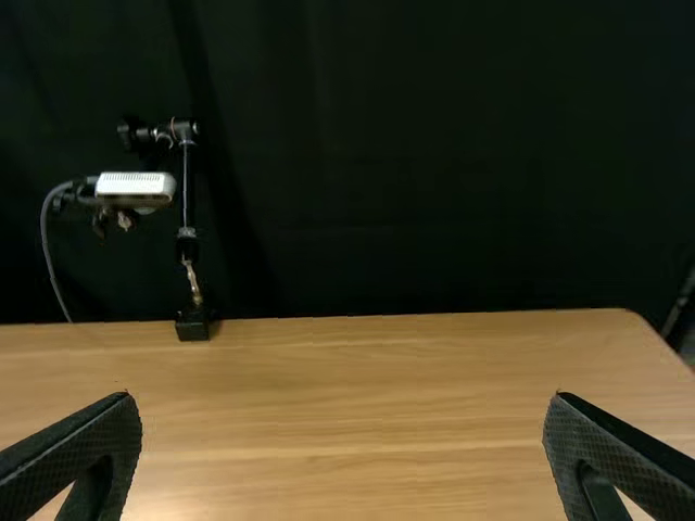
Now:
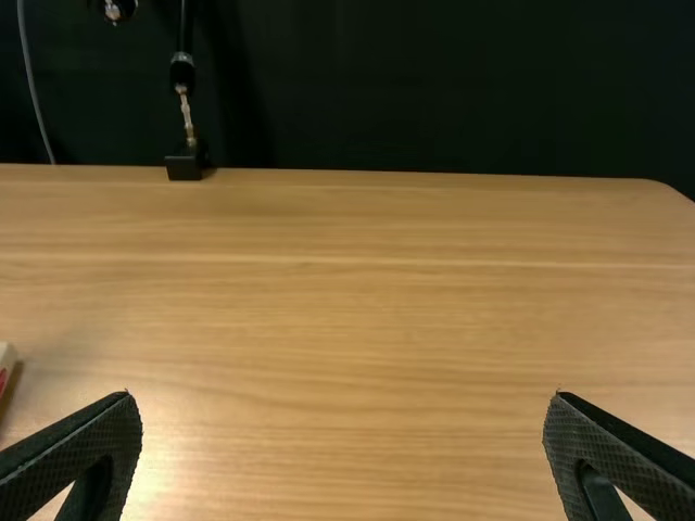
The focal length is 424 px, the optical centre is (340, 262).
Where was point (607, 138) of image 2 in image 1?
[584, 262]
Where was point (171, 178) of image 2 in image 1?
[180, 339]
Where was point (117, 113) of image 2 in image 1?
[125, 255]
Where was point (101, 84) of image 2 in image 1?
[109, 232]
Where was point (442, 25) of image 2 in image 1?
[424, 178]
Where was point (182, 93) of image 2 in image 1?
[188, 264]
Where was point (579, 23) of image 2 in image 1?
[549, 173]
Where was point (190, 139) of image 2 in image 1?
[197, 298]
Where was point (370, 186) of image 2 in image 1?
[366, 339]
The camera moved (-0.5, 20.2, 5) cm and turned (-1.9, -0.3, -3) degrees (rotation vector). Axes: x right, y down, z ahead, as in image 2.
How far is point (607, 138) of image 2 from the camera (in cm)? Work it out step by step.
Match in image 1: (584, 262)
Lens distortion: small
Without the rotation = (584, 262) rotated by (1.9, 0.3, 3) degrees = (587, 261)
Disparity in y = 261 − 138 = 123 px
Pixels from centre = 261 − 262 = -1 px
Depth = (focal length × move down − pixels from centre × move ahead) / disparity = (424 × 20.2 − (-1) × 5) / 123 = (8564.8 − (-5)) / 123 = 8569.8 / 123 = 69.7 cm
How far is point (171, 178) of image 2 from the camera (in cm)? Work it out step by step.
Match in image 1: (180, 339)
Lens distortion: small
Without the rotation = (180, 339) rotated by (1.9, 0.3, 3) degrees = (180, 316)
Disparity in y = 316 − 178 = 138 px
Pixels from centre = 316 − 262 = 54 px
Depth = (focal length × move down − pixels from centre × move ahead) / disparity = (424 × 20.2 − 54 × 5) / 138 = (8564.8 − 270) / 138 = 8294.8 / 138 = 60.1 cm
